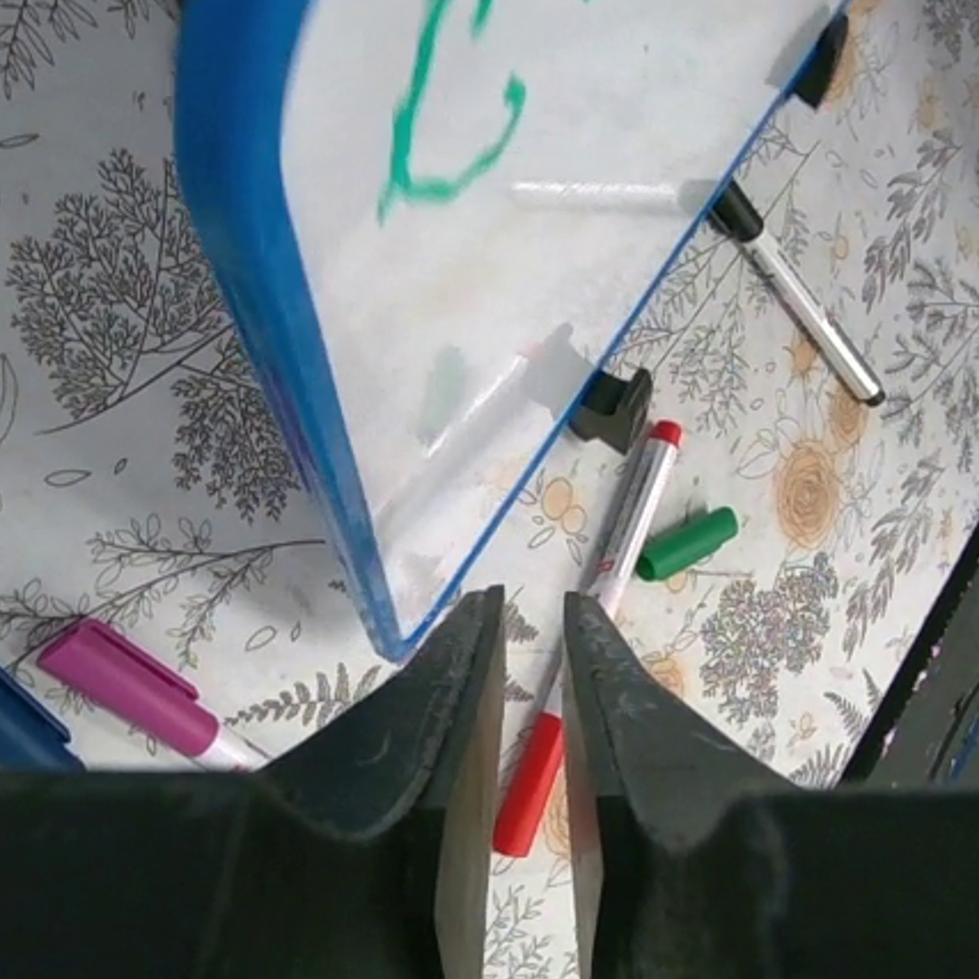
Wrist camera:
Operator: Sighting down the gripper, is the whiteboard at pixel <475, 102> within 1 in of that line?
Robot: No.
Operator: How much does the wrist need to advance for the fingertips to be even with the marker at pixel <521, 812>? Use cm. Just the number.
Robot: 3.1
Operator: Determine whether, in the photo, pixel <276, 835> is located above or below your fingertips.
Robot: Below.
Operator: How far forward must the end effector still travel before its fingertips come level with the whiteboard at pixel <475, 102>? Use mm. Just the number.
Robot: 14
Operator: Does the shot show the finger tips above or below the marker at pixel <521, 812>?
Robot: Above.
